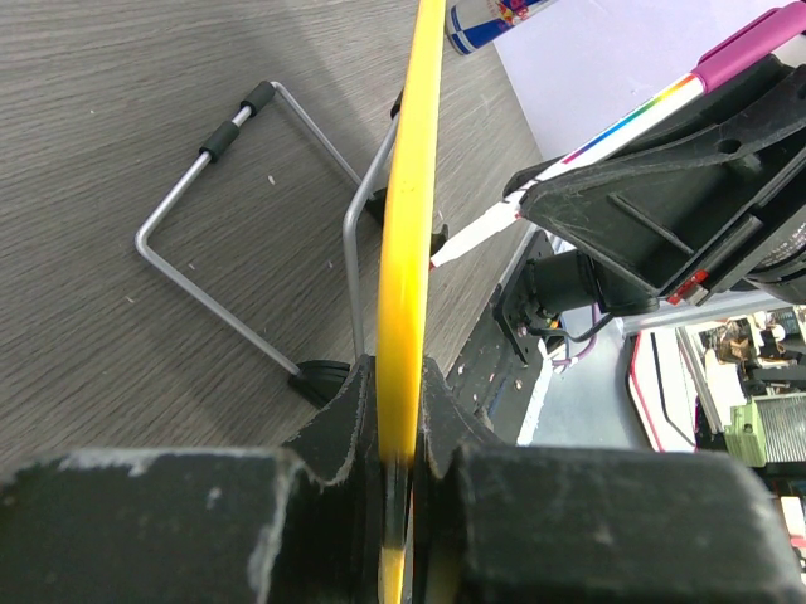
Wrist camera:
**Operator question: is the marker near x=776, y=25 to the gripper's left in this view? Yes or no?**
No

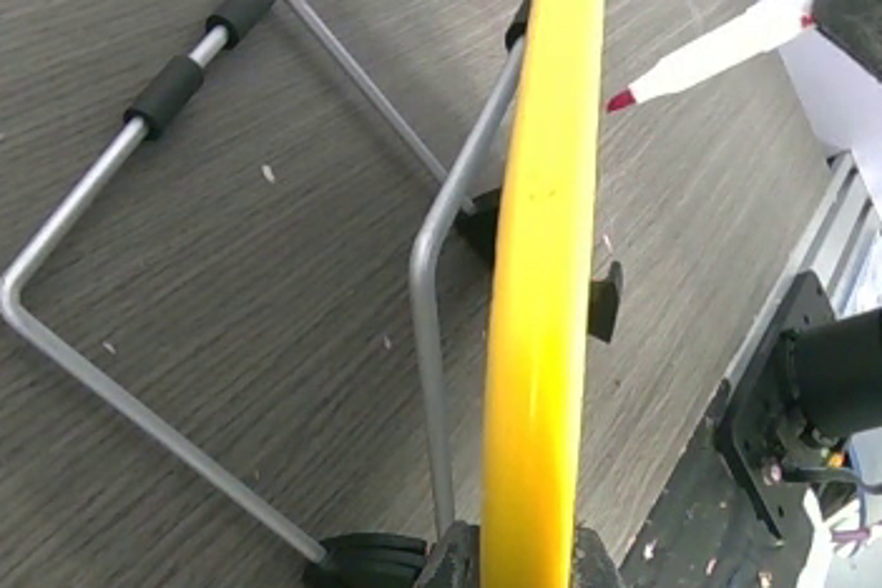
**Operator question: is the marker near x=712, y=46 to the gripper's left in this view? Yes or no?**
No

